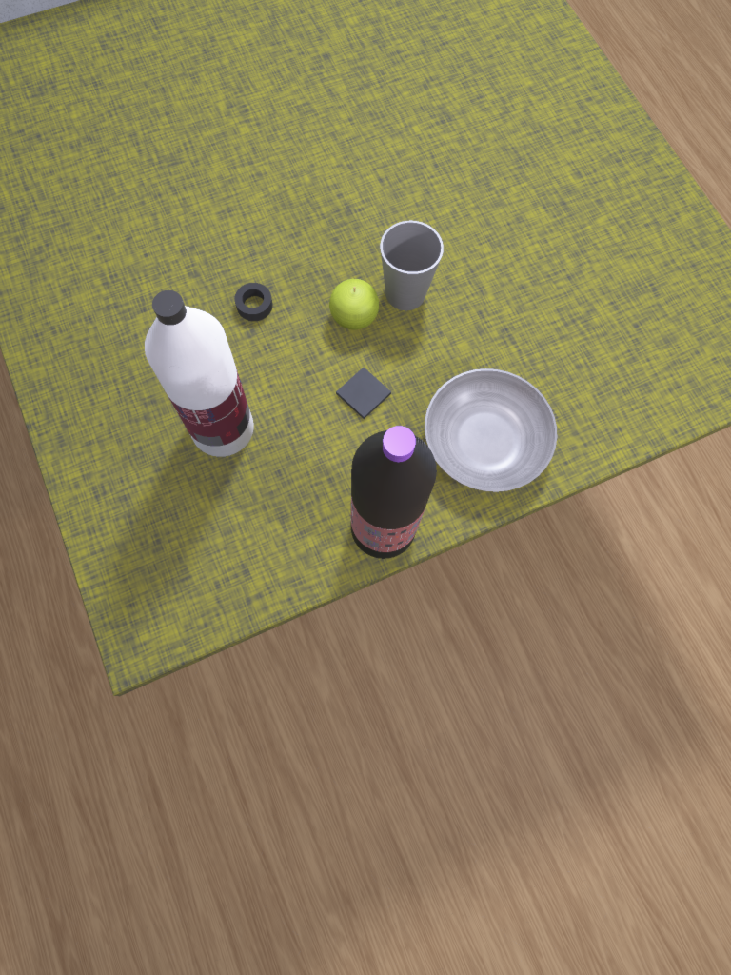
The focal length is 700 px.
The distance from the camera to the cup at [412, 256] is 101.7 cm.
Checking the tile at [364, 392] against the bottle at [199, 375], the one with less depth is the bottle.
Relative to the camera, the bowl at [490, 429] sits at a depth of 98.1 cm.
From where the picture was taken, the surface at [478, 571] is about 174.2 cm away.
